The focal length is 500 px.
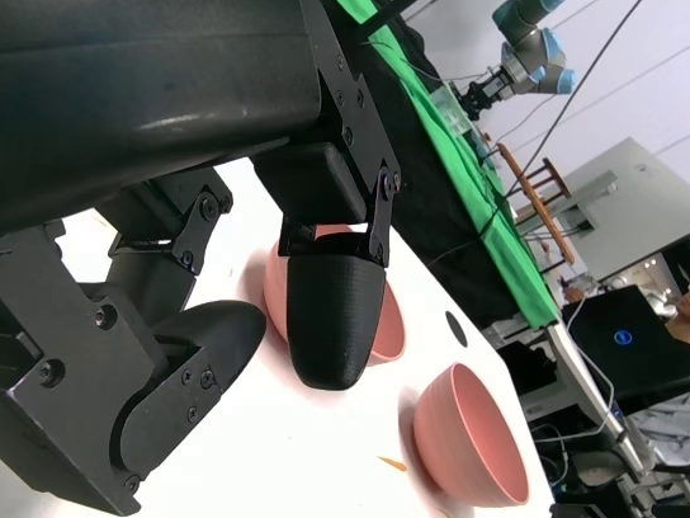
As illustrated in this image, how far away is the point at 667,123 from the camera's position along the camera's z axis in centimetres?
223.1

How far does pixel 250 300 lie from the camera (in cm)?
33.2

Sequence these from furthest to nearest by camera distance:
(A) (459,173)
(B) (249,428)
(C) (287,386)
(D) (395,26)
(D) (395,26), (A) (459,173), (C) (287,386), (B) (249,428)

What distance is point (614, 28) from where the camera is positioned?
81.05 inches

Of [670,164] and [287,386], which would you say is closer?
[287,386]

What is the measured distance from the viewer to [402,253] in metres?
0.72

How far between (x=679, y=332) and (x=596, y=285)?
0.891ft

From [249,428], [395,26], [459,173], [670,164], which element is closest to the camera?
[249,428]

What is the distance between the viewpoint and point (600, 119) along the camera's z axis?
7.339ft

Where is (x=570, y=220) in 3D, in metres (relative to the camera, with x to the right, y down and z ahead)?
(0.764, -0.132, 1.723)

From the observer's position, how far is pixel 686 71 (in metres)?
2.12

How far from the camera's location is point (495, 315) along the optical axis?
121.7cm

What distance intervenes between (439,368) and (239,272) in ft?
1.08

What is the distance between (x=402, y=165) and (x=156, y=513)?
91.3cm

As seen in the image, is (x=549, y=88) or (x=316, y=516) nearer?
(x=316, y=516)

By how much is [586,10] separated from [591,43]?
0.439ft

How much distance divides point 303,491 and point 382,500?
0.09 metres

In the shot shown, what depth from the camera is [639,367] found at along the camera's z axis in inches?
59.08

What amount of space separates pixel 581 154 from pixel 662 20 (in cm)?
59.1

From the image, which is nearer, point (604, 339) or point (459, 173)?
point (459, 173)

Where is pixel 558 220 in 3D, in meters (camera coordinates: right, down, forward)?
(0.738, -0.134, 1.753)

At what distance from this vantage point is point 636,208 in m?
1.57

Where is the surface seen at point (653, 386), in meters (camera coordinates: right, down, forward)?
(0.875, 0.362, 1.444)
